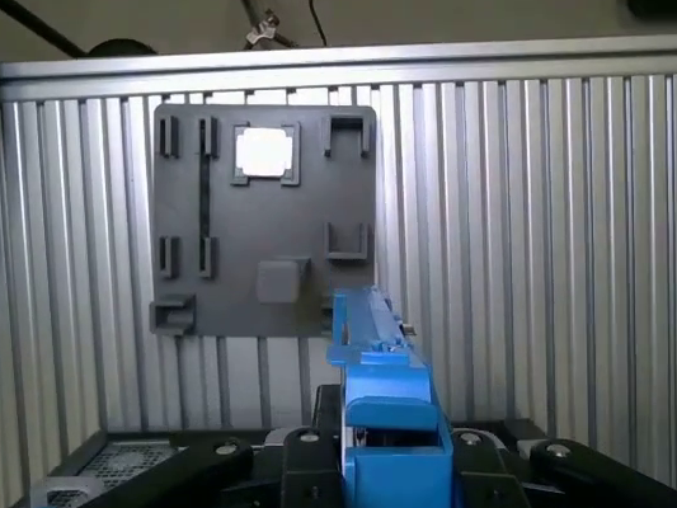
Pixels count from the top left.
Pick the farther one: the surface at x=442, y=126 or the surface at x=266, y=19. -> The surface at x=266, y=19 sits farther back.
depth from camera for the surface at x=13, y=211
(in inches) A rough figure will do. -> It's about 18 inches away.
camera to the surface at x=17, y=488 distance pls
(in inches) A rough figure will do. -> Approximately 19 inches.
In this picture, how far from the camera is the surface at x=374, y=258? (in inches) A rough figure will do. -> Roughly 19 inches from the viewpoint.
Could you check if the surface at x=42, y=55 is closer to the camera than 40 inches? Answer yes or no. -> no
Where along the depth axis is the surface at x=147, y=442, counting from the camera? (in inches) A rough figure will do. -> It's about 18 inches away.
